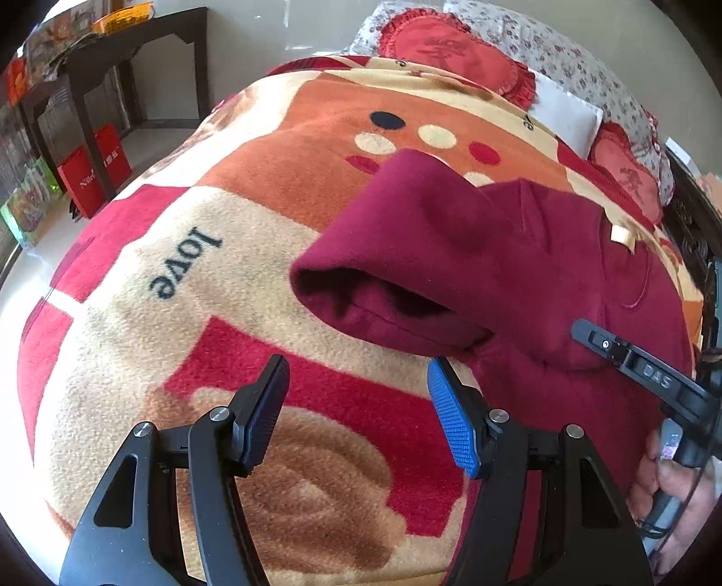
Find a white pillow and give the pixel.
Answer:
[564,112]

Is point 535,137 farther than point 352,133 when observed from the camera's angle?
Yes

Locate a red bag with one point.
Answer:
(82, 186)

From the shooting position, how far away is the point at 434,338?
0.141 metres

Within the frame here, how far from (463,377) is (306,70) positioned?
0.399 metres

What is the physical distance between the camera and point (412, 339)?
13.8cm

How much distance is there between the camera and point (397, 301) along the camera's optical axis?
0.137 m

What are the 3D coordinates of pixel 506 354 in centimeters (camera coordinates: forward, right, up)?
(15.0, 9.2, -3.6)

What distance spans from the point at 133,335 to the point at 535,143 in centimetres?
45.3

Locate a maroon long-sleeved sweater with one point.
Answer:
[520,253]

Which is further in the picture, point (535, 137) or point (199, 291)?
point (535, 137)

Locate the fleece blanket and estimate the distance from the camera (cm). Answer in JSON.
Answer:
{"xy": [179, 280], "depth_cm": 14.1}

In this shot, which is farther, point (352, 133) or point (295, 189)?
point (352, 133)

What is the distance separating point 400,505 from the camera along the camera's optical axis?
0.113 m

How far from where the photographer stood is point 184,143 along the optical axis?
0.287 metres

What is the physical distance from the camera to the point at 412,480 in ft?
0.391

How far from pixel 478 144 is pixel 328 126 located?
15.5 cm

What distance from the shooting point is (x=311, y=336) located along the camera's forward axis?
15.2 cm

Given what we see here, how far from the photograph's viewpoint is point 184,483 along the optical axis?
0.295 ft

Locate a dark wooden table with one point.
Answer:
[113, 50]

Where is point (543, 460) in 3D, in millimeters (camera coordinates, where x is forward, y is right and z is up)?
(60, 58, -52)

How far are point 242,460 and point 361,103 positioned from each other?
324 mm
